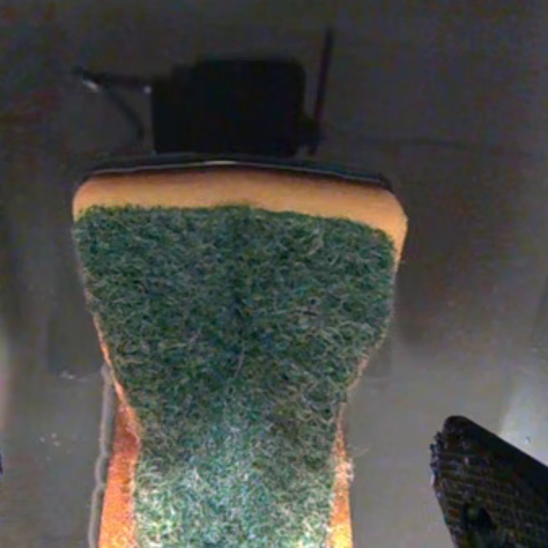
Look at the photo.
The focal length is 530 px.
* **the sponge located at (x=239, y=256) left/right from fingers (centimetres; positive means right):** +0.5
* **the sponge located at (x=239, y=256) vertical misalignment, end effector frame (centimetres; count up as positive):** +3.6
